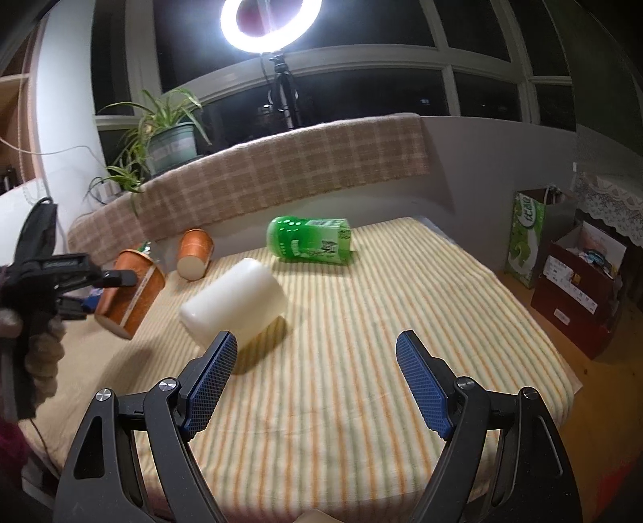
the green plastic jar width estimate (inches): 2.5
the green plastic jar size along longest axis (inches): 4.9
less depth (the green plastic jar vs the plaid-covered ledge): green plastic jar
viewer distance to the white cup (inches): 8.5
